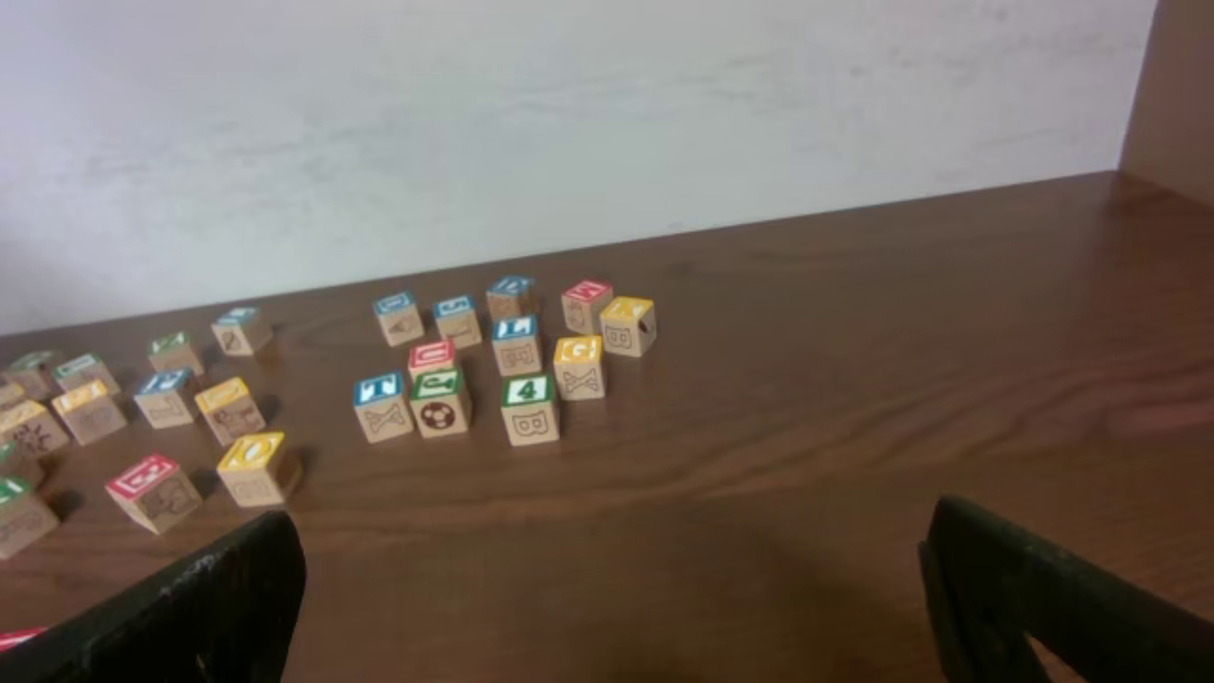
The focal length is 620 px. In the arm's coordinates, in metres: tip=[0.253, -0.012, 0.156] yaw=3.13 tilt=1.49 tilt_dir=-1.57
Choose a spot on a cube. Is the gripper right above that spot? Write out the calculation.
Cube: pixel (528, 406)
Where the gripper would land: below the image
Offset right in the image ≈ -0.063 m
Offset up in the image ≈ 0.229 m
Image right, in the arm's axes = (cos(yaw), sin(yaw)) = (cos(3.13), sin(3.13)) = (-1.000, 0.012)
Image up, in the arm's axes = (-sin(yaw), cos(yaw)) = (-0.012, -1.000)
Move = offset right · image right + offset up · image up = -0.063 · (-1.000, 0.012) + 0.229 · (-0.012, -1.000) = (0.060, -0.230) m
Goal = tip + move = (0.253, -0.012) + (0.060, -0.230) = (0.313, -0.242) m
Length of the move = √(0.060² + (-0.230)²) = 0.238 m
Lined up (within 0.02 m)? 0.238 ≥ 0.02, so no
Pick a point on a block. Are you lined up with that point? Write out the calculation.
Block: pixel (154, 492)
Where the gripper would land: below the image
Offset right in the image ≈ -0.272 m
Offset up in the image ≈ 0.187 m
Image right, in the arm's axes = (cos(yaw), sin(yaw)) = (cos(3.13), sin(3.13)) = (-1.000, 0.012)
Image up, in the arm's axes = (-sin(yaw), cos(yaw)) = (-0.012, -1.000)
Move = offset right · image right + offset up · image up = -0.272 · (-1.000, 0.012) + 0.187 · (-0.012, -1.000) = (0.270, -0.190) m
Goal = tip + move = (0.253, -0.012) + (0.270, -0.190) = (0.523, -0.202) m
Length of the move = √(0.270² + (-0.190)²) = 0.330 m
Lined up (within 0.02 m)? 0.330 ≥ 0.02, so no
